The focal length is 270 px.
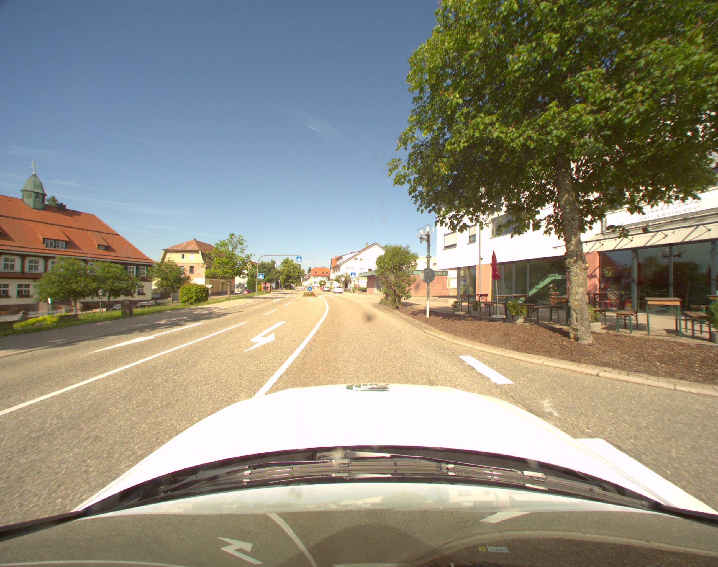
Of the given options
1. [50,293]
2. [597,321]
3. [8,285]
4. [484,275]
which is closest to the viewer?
[597,321]

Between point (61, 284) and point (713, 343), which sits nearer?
point (713, 343)

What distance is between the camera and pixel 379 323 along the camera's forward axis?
10.4m

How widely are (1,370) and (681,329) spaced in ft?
46.7

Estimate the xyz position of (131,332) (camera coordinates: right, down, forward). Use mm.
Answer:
(-7656, 1633, 8852)

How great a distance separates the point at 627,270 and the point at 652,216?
2051 mm

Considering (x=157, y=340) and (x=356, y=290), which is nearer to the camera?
(x=157, y=340)

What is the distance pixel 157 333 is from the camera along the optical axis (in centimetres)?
849

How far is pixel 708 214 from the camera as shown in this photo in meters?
8.27

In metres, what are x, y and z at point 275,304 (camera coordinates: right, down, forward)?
(-6.81, 1.74, 20.68)

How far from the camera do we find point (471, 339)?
277 inches

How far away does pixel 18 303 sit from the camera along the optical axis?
3715cm

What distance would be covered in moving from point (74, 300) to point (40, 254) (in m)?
7.63

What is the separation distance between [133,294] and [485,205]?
64.4 metres

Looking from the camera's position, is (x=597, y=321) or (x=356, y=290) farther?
(x=356, y=290)

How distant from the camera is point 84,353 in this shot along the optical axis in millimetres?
6055

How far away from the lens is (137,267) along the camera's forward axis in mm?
51179

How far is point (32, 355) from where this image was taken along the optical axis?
595 centimetres

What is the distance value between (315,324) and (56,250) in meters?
54.5

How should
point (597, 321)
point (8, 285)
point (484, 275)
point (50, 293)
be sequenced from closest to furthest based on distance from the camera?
point (597, 321)
point (484, 275)
point (50, 293)
point (8, 285)

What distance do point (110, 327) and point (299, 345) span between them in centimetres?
776

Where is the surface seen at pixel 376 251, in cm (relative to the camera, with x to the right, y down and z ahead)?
(328, -796, 7072)

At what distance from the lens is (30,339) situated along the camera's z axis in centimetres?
738
